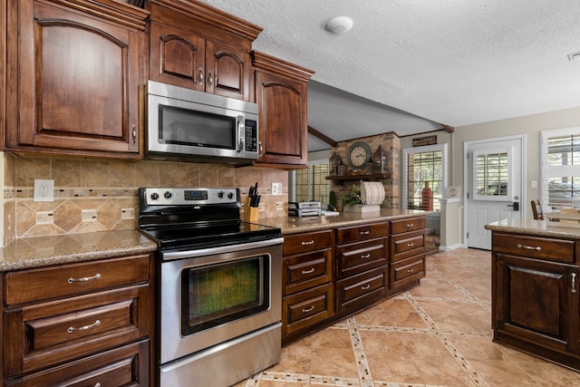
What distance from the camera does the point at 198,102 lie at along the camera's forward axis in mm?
1778

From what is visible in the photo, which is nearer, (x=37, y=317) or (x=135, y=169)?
(x=37, y=317)

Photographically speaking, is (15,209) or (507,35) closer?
(15,209)

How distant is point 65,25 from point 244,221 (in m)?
1.54

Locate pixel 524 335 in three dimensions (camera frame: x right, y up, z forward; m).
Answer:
(1.57, -0.95, 1.93)

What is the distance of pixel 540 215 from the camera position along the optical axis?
3.84 meters

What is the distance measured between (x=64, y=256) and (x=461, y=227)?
5.94 m

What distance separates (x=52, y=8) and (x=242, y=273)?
1646 millimetres

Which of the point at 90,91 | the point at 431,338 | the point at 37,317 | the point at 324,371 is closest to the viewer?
the point at 37,317

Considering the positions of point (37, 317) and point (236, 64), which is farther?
point (236, 64)

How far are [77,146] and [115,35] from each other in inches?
25.1

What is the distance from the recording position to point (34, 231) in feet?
5.27

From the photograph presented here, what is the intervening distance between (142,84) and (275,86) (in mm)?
974

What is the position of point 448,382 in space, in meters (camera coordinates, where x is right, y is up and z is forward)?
(0.92, -1.10, 1.68)

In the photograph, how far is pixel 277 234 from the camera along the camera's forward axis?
1811mm

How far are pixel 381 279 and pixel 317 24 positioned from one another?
2.24 metres

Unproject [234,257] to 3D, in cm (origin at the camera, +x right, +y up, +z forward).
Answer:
(-31, -36, 161)

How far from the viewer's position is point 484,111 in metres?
4.43

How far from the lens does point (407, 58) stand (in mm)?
2670

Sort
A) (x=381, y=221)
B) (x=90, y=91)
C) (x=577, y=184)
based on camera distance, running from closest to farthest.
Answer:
1. (x=90, y=91)
2. (x=381, y=221)
3. (x=577, y=184)

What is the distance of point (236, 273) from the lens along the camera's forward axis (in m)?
1.68

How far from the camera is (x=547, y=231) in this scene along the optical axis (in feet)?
5.99

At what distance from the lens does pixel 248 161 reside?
6.86 ft
